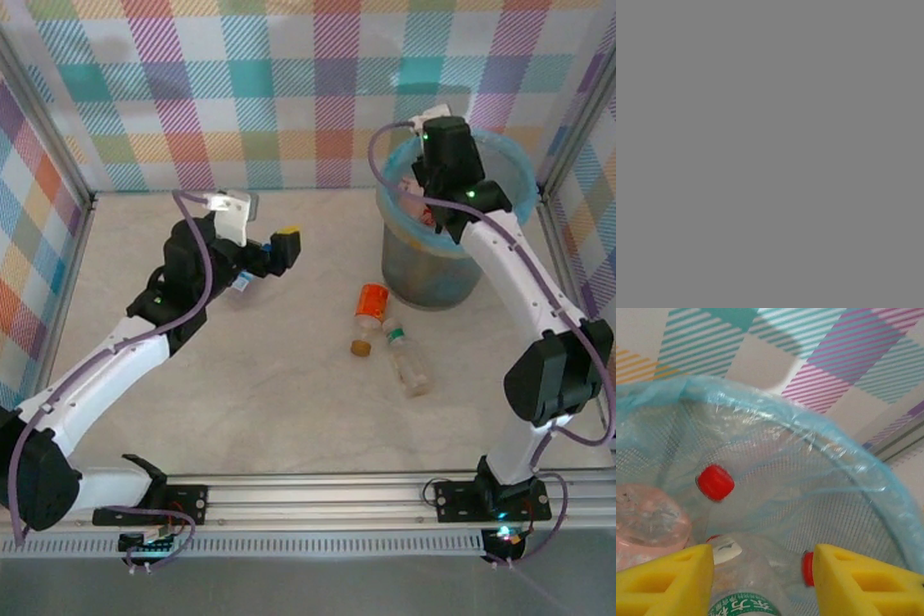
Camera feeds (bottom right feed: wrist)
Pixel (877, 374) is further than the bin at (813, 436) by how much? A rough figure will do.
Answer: Approximately 171 mm.
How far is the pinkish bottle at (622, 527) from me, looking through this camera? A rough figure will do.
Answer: Approximately 132 mm.
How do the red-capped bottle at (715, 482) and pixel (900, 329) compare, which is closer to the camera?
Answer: The red-capped bottle at (715, 482).
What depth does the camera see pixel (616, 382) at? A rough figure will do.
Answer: Approximately 340 mm.
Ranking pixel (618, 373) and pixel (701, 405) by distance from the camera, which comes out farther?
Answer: Pixel (618, 373).
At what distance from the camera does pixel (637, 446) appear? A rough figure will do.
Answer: Approximately 151 mm.
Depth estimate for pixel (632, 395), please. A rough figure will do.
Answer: Approximately 124 mm.
